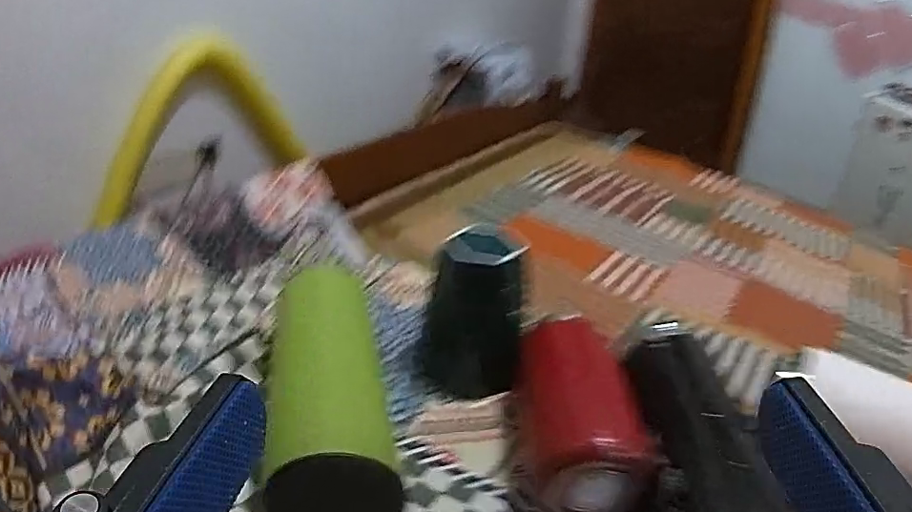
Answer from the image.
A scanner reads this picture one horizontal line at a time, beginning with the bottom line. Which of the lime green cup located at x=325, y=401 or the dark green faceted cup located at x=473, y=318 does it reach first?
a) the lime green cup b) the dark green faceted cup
a) the lime green cup

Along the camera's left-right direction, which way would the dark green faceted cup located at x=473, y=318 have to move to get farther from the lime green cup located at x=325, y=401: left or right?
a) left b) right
b) right

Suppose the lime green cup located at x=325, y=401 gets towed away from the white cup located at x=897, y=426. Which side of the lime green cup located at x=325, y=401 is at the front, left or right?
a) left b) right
a) left

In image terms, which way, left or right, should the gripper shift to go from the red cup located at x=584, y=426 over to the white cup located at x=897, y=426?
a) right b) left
a) right

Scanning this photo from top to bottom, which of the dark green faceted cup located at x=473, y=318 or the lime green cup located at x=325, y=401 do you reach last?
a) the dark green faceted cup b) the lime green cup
b) the lime green cup

